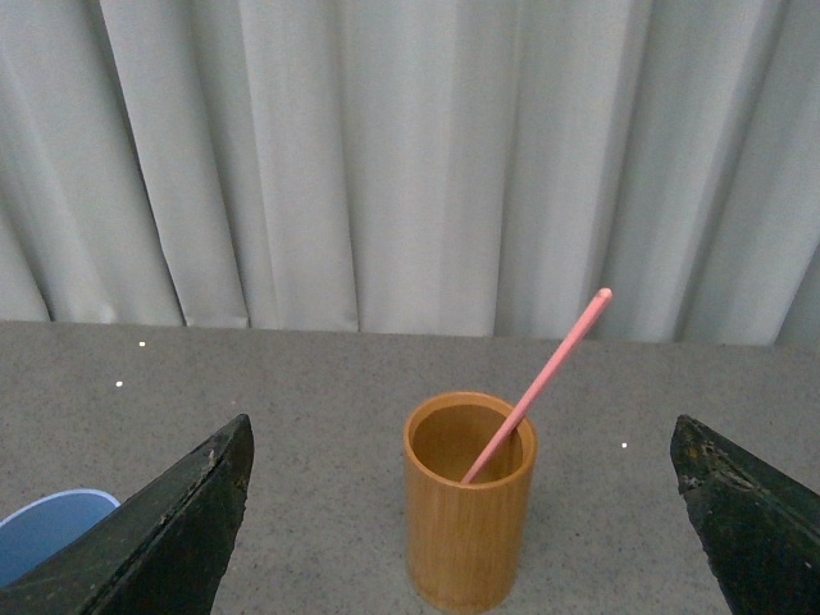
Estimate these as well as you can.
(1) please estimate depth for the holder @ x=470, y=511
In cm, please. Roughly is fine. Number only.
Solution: 28
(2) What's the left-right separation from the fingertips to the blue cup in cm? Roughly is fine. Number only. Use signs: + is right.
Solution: -21
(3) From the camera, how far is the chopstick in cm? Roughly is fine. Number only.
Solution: 30
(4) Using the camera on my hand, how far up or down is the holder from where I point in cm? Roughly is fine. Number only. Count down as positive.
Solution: 17
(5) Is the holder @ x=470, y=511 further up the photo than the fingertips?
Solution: no
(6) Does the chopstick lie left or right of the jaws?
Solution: right
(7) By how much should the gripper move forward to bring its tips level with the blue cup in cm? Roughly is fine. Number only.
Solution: 11
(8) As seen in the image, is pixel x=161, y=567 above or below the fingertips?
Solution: below
